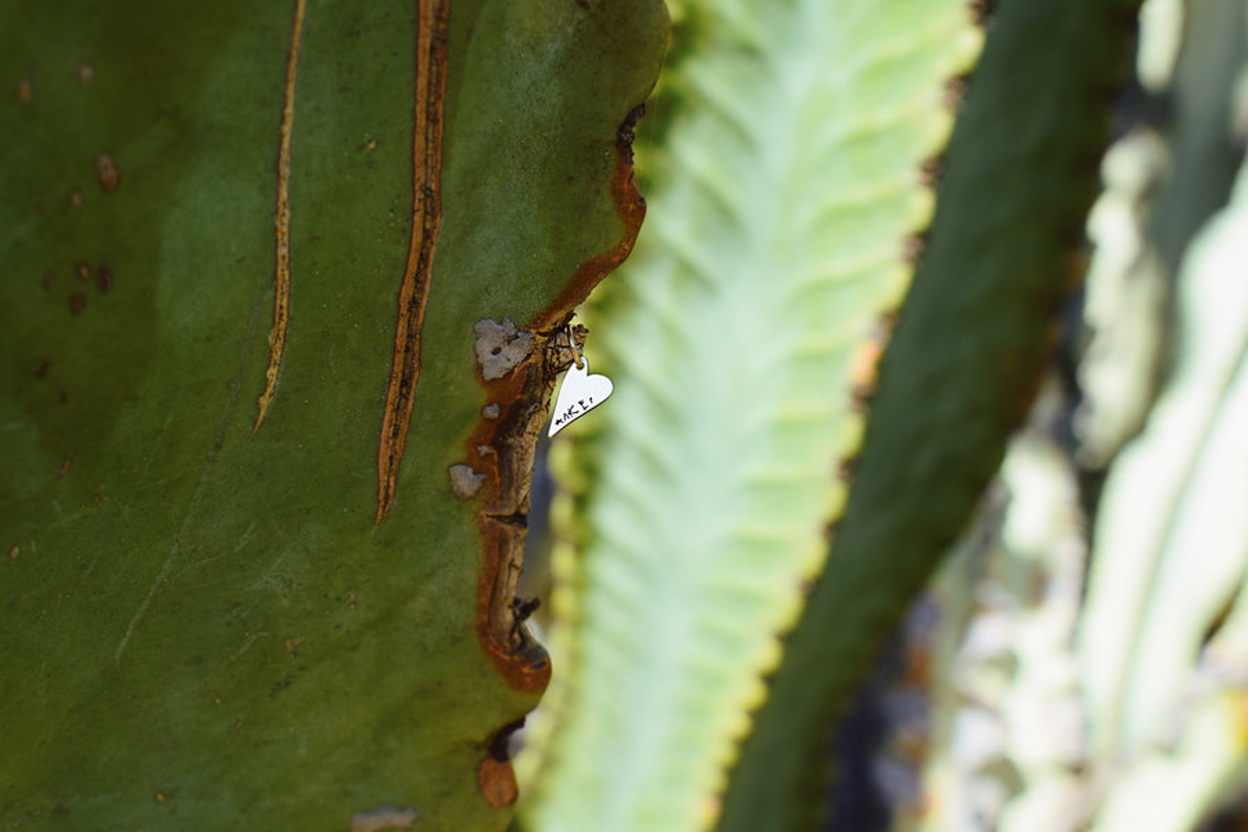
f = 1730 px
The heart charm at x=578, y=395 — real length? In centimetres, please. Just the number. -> 1.5
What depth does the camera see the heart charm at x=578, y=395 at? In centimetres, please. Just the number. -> 34.2
